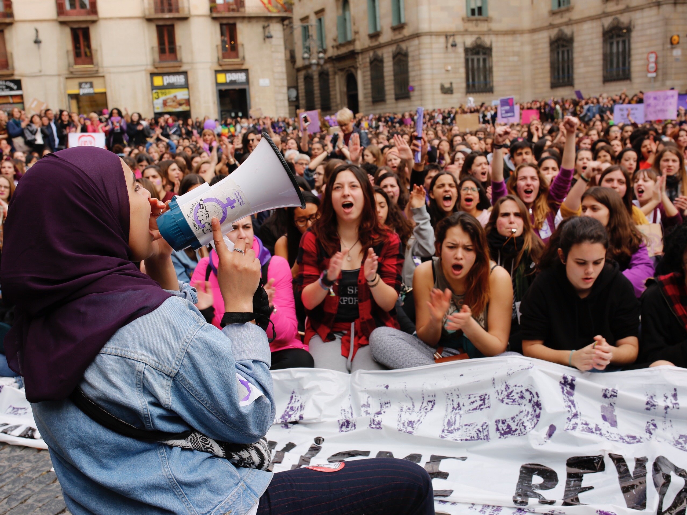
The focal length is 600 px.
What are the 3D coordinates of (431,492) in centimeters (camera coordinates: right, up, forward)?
(25, -68, 175)

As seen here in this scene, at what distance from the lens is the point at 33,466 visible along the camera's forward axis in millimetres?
3440

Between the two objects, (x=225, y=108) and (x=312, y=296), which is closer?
(x=312, y=296)

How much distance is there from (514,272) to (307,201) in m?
1.87

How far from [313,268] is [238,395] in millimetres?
2811

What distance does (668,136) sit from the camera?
36.2 ft

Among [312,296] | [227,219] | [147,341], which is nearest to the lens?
[147,341]

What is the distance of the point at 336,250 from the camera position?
13.6 feet

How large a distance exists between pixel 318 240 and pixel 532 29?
3957 centimetres

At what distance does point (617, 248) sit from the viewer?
4.38 m

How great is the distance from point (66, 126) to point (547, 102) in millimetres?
24246

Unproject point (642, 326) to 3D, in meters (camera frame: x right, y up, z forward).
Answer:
(1.74, -0.40, 3.54)

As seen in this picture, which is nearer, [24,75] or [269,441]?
[269,441]

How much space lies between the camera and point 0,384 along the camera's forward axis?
13.9ft

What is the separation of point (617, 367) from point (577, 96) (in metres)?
26.4

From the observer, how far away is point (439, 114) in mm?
26311

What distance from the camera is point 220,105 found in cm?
3575

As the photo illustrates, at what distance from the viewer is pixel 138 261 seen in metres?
1.58

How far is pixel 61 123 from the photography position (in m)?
16.9

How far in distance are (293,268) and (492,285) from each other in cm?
168

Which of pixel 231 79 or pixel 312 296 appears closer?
pixel 312 296

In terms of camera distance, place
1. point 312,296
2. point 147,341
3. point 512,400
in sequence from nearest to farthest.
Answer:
point 147,341, point 512,400, point 312,296

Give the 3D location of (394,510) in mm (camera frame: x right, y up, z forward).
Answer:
(142, -704, 1684)
